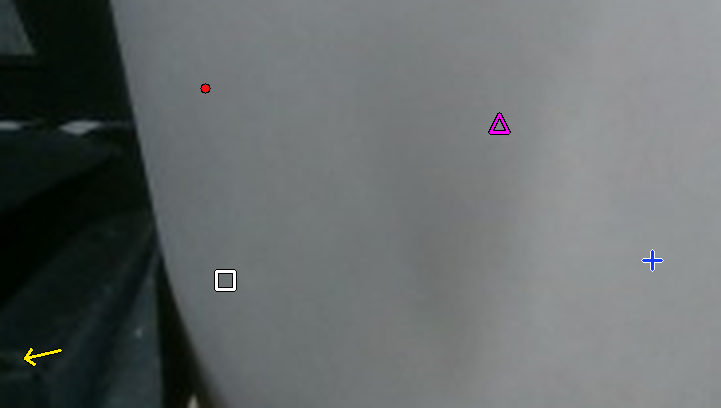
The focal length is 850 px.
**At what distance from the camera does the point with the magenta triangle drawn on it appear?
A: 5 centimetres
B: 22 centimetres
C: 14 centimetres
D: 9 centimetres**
A

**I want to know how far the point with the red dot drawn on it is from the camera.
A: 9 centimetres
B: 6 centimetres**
B

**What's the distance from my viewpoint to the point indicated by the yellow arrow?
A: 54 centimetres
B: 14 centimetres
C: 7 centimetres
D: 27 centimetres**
C

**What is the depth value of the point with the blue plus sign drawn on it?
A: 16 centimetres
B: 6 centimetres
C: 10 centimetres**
B

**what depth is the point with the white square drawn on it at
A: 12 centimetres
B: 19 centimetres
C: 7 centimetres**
C

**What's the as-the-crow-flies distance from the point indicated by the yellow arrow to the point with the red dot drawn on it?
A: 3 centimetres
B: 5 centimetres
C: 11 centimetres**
A

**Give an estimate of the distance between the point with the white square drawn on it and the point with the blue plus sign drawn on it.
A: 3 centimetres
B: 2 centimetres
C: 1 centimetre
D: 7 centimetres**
A

